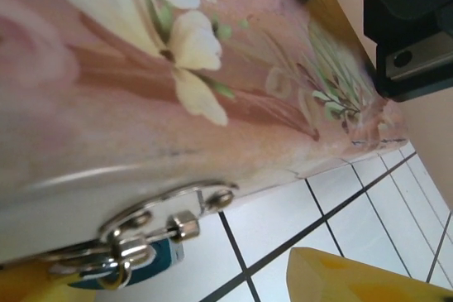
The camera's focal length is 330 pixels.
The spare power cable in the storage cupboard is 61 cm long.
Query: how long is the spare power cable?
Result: The spare power cable is 61 cm long.
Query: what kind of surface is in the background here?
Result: It's a white tiled surface with dark grout lines.
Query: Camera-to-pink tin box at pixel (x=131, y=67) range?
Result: Approximately 1.6 in.
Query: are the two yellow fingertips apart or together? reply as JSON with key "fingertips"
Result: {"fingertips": "apart"}
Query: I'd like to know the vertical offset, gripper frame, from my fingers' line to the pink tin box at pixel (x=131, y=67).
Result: 2.5 in up.
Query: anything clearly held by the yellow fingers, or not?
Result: Nothing clearly held; left one is by the metal hardware
